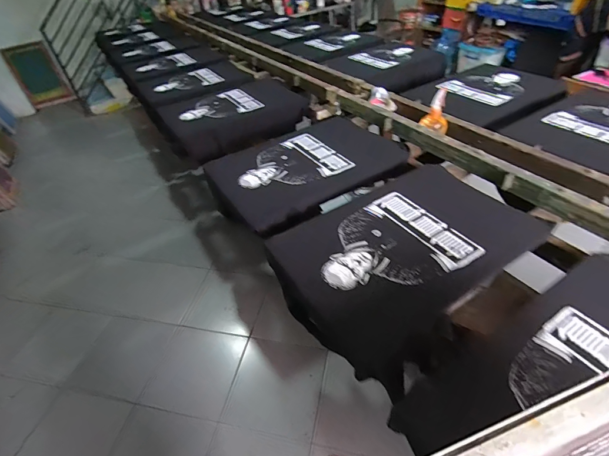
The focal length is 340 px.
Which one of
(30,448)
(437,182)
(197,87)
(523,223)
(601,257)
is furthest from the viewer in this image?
(197,87)

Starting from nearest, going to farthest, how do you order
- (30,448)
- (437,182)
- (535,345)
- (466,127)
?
(535,345)
(437,182)
(466,127)
(30,448)

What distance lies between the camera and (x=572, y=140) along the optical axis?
1.11 m

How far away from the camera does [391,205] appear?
93.2 centimetres

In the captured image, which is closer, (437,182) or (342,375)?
(437,182)

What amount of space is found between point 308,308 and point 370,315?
156 millimetres

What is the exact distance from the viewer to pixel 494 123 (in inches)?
48.66

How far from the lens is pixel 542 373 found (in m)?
0.57

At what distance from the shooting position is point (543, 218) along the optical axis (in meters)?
0.85

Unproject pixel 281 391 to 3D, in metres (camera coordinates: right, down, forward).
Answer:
(-0.103, 0.736, 1.509)

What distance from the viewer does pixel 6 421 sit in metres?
1.52

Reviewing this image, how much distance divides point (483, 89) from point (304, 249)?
1.19 metres

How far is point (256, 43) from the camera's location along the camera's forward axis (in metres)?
2.23

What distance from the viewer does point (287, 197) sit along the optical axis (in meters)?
1.04

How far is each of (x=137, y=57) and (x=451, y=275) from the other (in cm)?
258.1

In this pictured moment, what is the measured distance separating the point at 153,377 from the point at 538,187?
5.571 feet

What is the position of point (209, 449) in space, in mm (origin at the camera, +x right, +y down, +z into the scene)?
(-372, 866, 1313)

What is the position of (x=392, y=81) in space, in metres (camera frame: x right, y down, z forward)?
(0.475, -0.794, 1.819)

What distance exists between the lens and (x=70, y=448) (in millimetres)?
1339

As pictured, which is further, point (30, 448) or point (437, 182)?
point (30, 448)

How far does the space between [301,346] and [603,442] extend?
1352mm

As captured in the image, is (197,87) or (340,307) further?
(197,87)

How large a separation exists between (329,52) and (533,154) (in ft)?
4.65
